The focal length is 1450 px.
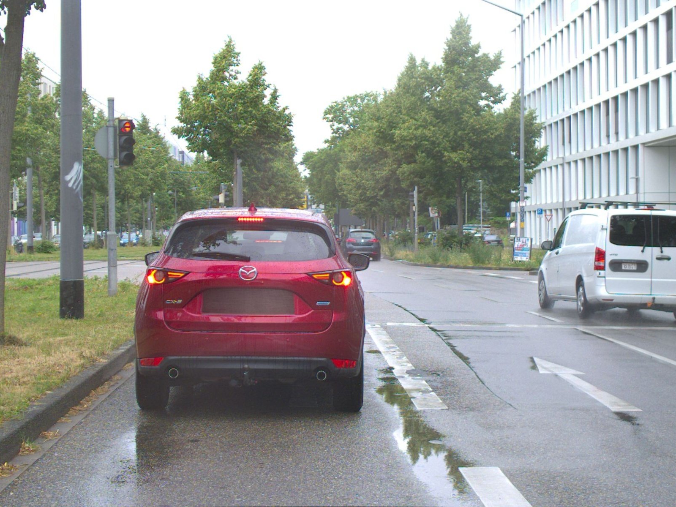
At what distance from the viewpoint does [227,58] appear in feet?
232

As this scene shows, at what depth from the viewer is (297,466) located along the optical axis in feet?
30.0

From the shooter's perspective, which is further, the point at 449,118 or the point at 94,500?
the point at 449,118

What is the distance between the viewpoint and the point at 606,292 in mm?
23191

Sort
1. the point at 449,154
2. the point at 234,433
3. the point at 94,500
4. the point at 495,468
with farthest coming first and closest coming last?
the point at 449,154, the point at 234,433, the point at 495,468, the point at 94,500

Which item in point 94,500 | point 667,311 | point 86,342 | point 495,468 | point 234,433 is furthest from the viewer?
point 667,311

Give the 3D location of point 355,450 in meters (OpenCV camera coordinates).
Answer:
(0.13, 1.48, 10.96)

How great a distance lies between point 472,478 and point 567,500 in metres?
0.82

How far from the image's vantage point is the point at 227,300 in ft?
36.2

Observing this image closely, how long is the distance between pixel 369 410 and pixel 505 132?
187ft

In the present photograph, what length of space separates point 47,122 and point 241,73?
9752 mm

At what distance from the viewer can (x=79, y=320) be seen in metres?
19.6

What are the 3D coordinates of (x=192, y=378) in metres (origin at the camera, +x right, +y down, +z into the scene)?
(-1.12, 0.96, 11.18)

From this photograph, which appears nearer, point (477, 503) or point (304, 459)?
point (477, 503)

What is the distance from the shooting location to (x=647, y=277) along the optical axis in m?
22.7

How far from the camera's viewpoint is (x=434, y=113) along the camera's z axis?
68.5 metres

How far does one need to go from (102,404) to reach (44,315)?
9.43 m

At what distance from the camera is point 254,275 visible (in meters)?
10.9

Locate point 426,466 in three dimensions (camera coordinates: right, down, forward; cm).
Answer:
(58, 137, 940)

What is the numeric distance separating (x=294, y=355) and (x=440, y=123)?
58143 mm

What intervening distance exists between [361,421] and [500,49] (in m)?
59.7

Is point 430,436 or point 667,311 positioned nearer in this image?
point 430,436

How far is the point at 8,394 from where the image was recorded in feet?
36.9
